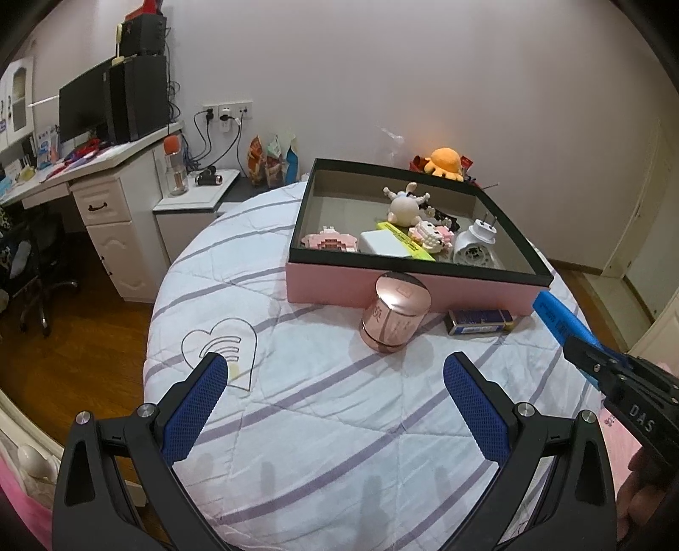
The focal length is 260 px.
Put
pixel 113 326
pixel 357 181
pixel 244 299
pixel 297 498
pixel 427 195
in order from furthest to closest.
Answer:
pixel 113 326, pixel 357 181, pixel 427 195, pixel 244 299, pixel 297 498

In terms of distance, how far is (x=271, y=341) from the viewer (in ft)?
0.662

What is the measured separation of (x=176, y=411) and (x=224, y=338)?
13.7 centimetres

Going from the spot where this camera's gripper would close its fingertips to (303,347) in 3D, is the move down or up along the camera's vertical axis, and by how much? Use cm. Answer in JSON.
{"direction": "down", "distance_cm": 2.0}

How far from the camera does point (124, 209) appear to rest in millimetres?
703

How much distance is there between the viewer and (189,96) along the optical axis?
88.7 cm

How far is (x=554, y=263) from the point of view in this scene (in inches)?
65.10

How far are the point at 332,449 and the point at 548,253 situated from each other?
228.7 centimetres

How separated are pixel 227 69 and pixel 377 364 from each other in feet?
4.268

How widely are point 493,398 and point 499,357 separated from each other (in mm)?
176

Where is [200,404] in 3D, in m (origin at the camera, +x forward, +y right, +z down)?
(0.079, -0.049, 0.046)

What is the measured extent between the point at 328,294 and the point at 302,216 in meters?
0.088

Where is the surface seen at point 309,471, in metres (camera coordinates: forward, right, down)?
(0.131, -0.015, 0.120)

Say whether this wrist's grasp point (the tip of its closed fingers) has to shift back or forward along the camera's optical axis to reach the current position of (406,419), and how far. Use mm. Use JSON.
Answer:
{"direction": "forward", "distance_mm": 33}

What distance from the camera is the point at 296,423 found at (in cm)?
15.5

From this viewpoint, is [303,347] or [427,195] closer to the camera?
[303,347]

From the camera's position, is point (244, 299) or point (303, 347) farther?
point (244, 299)

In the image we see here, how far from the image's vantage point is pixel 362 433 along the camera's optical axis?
154 millimetres

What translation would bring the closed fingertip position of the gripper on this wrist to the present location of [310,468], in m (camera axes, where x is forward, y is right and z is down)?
(0.002, -0.014, 0.085)

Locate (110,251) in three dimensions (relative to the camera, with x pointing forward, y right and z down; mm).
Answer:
(817, -958, -116)

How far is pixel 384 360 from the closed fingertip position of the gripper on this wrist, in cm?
8.7

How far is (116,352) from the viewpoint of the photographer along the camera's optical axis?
0.846m

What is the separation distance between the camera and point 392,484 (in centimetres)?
12.6

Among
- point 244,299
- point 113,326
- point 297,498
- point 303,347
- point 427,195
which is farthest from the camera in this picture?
point 113,326

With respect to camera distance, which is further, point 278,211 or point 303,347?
point 278,211

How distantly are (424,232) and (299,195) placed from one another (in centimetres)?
20.1

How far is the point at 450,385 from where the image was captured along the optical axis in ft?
0.325
